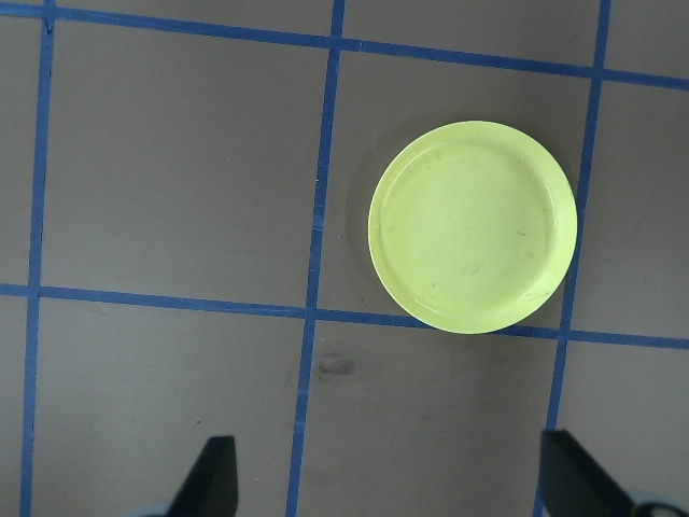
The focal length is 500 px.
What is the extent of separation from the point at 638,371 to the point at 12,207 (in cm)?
59.4

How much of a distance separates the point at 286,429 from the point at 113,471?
6.50 inches

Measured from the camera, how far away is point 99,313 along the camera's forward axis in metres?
0.445

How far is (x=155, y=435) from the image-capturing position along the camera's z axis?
1.507 ft

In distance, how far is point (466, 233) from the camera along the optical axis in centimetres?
45.2

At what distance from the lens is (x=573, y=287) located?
0.466 metres

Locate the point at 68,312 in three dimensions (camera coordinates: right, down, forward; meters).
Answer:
(-0.251, 0.049, 0.444)

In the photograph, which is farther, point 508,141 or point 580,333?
point 580,333

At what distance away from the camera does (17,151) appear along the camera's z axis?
1.404 feet

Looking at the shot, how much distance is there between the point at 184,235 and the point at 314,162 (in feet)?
0.436

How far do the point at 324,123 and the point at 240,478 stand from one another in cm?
33.7

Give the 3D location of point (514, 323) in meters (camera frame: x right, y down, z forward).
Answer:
(0.155, 0.061, 0.466)

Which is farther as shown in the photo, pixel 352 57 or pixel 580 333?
pixel 580 333

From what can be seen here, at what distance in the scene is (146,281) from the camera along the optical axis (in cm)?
44.5

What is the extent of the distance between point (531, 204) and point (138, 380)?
1.285ft

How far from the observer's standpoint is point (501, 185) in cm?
44.8

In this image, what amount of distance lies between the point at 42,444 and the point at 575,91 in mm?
582

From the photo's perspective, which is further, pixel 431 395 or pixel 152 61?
pixel 431 395

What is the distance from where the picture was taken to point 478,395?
18.56 inches

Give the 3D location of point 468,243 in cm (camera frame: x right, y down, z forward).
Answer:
(10.9, -1.3, 45.3)

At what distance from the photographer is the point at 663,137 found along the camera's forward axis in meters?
0.456
